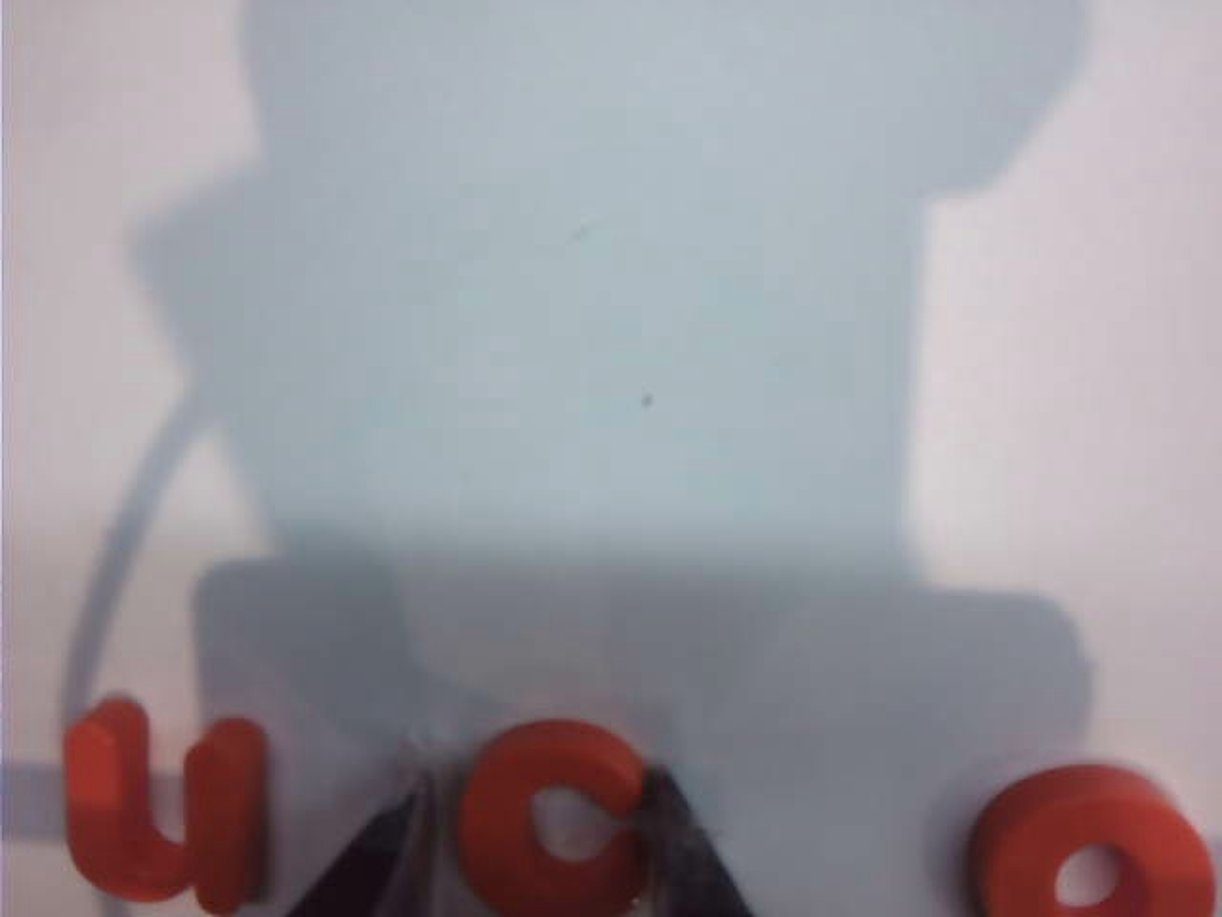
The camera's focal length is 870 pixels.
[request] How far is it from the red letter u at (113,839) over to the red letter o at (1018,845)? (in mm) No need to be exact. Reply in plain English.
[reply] They're about 100 millimetres apart.
